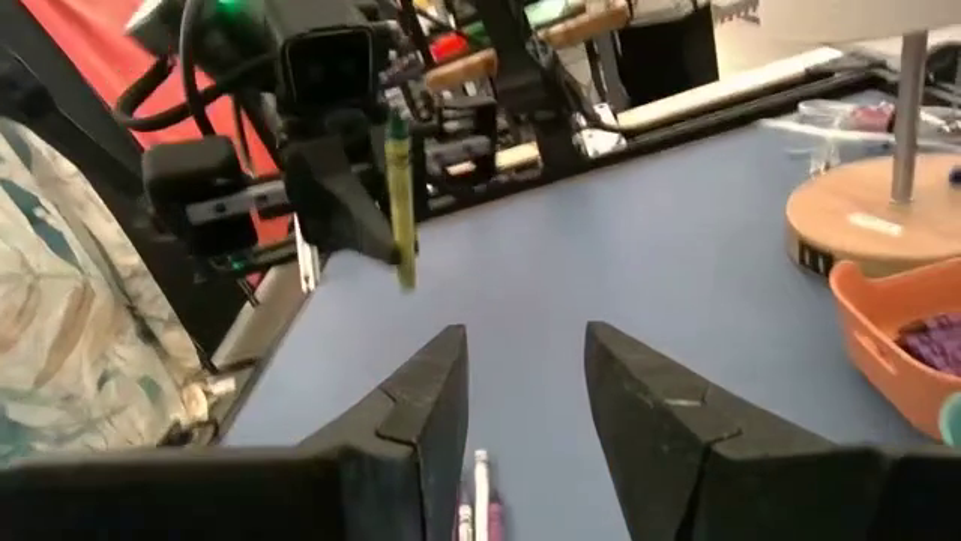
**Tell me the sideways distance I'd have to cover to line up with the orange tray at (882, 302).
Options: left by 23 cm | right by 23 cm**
right by 23 cm

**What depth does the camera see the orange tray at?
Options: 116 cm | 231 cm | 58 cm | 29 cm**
29 cm

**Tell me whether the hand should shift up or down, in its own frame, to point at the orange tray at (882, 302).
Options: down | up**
down

